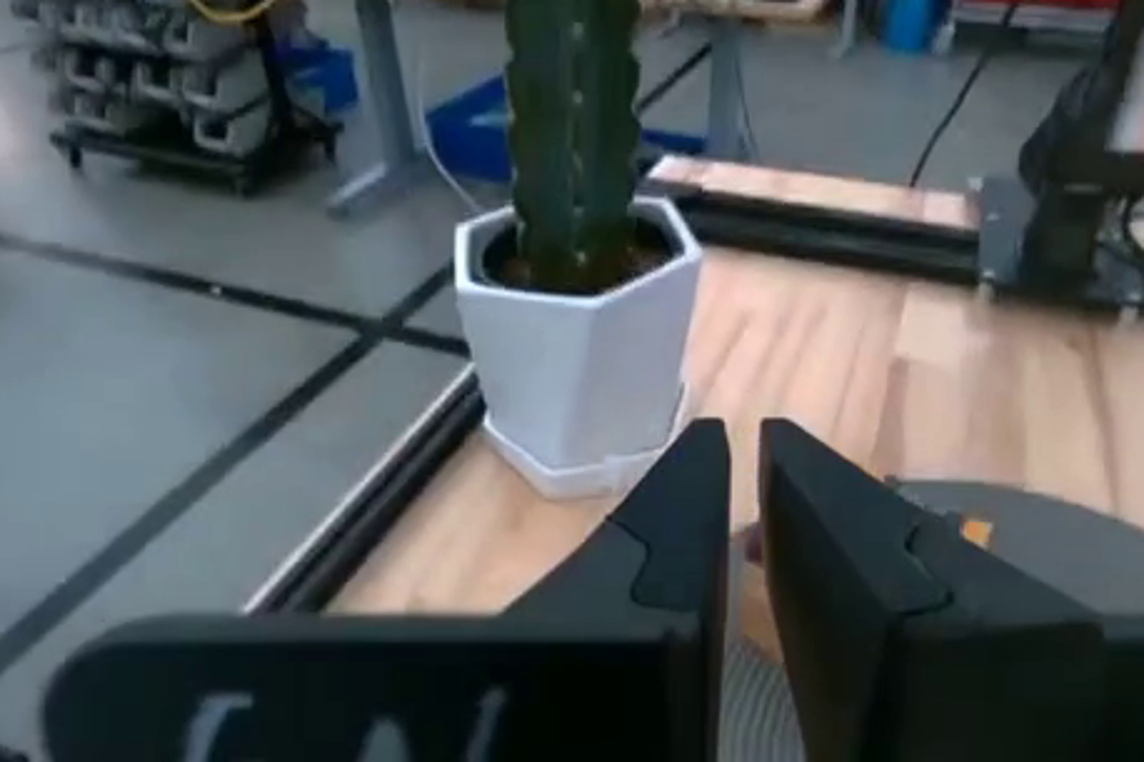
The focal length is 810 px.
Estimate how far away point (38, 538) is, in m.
1.53
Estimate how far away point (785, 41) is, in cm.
442.3
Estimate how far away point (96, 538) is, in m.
1.53
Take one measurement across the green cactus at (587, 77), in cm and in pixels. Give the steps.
Physical size: about 6.1 cm
Edge pixels: (508, 77), (638, 77)
Size in the image = 638 - 508 = 130 px
